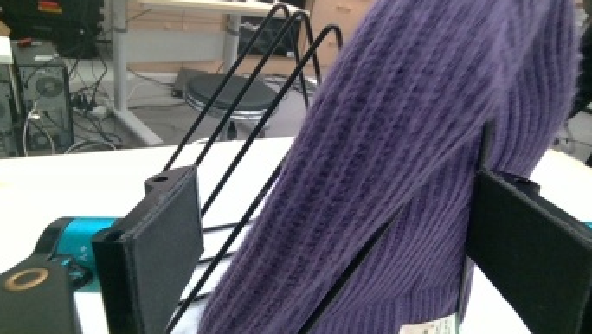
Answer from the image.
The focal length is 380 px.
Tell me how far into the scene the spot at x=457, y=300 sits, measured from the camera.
23.1 cm
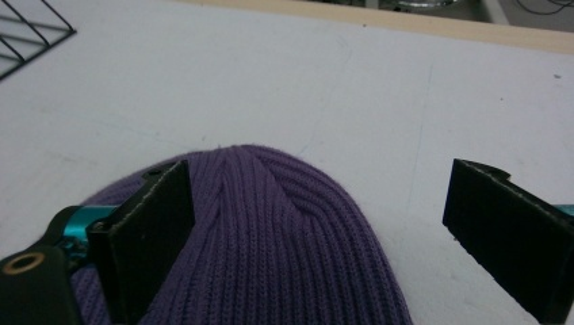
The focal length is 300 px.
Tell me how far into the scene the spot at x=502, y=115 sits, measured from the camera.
21.4 cm
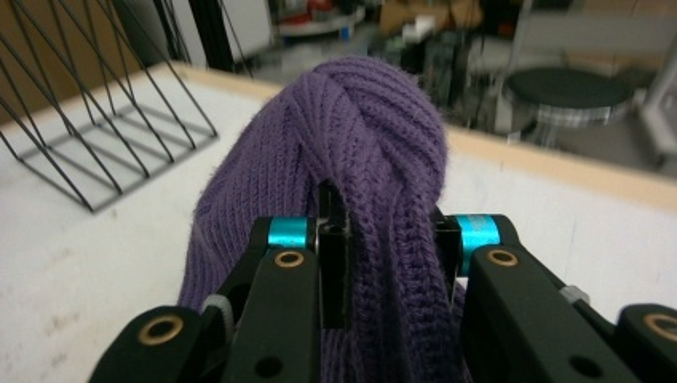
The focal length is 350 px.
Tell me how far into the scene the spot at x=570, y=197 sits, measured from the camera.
30.4 cm
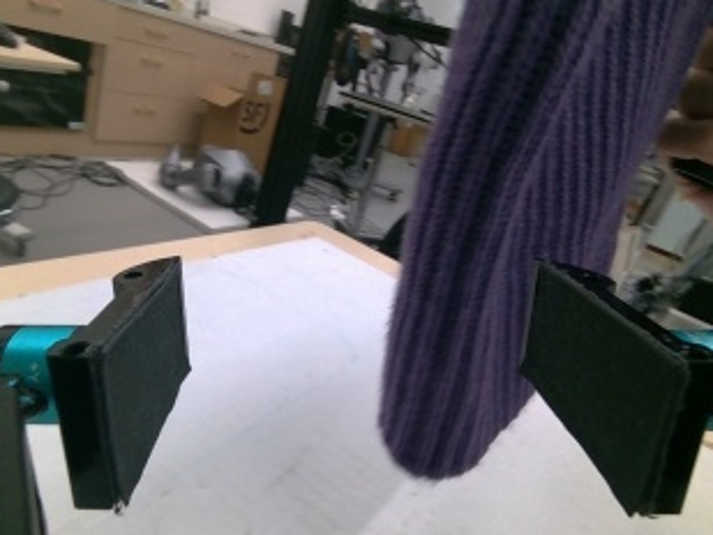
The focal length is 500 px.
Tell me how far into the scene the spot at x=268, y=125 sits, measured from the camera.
311.7 cm
